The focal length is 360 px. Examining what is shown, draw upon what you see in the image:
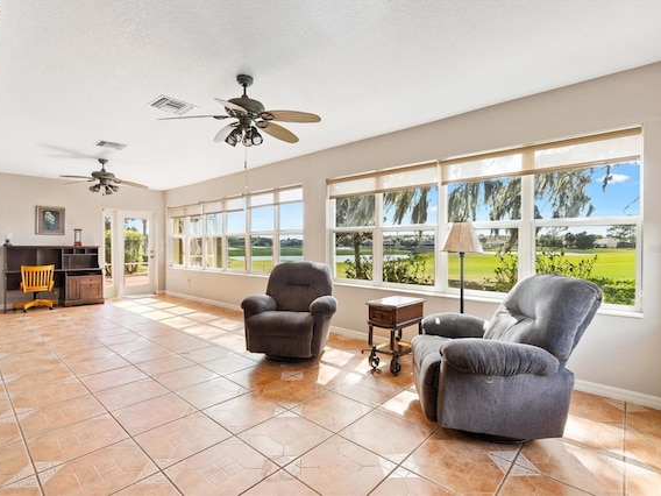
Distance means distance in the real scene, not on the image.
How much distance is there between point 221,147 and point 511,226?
12.3 feet

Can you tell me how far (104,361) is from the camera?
363 cm

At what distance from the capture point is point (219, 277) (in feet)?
22.8

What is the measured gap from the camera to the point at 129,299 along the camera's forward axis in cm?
755

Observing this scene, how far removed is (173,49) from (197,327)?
3.77 m

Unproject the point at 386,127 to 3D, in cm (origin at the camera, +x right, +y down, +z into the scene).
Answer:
(65, -141, 418)

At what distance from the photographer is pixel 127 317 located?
5.79 m

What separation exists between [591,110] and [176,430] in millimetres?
4045

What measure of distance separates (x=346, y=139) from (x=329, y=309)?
7.49 ft

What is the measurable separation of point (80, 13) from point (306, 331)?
2931 millimetres

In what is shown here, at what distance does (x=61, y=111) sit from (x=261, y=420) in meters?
3.59

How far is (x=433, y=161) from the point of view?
4013 mm

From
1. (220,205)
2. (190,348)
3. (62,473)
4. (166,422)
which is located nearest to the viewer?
(62,473)

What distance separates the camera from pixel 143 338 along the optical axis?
454cm

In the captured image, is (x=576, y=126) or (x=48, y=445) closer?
(x=48, y=445)

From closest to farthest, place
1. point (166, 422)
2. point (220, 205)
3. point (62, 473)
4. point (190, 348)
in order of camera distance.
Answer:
point (62, 473), point (166, 422), point (190, 348), point (220, 205)

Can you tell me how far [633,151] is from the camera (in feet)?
9.64

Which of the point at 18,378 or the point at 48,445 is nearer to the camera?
the point at 48,445

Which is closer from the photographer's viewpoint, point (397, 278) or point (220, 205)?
point (397, 278)

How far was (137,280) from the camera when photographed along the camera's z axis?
8217 millimetres

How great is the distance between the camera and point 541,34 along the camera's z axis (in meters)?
2.40

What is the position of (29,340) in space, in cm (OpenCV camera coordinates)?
(-381, 117, 436)

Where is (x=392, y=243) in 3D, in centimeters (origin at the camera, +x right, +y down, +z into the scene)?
(78, -5, 454)
